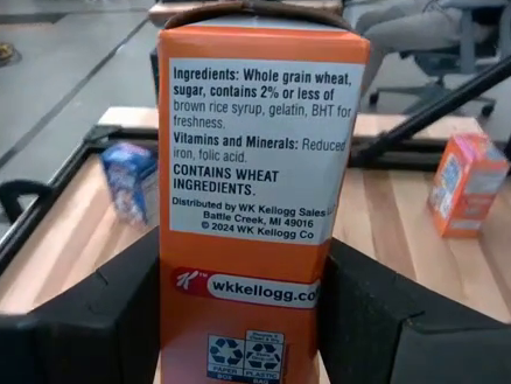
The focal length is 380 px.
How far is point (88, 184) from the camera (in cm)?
67.1
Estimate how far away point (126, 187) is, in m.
0.522
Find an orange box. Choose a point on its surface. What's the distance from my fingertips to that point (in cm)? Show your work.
Where the fingertips would meet: at (239, 243), depth ~ 11.0 cm
Orange box: at (475, 166), depth ~ 43.8 cm
Forward = object depth - fingertip depth = 43.8 - 11.0 = 32.8 cm
Right of the fingertips ~ 30.7 cm
Down from the fingertips ~ -3.2 cm
Straight-line distance = sqrt(forward**2 + right**2 + down**2) = sqrt(32.8**2 + 30.7**2 + (-3.2)**2) = 45.0 cm
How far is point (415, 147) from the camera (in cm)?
64.3
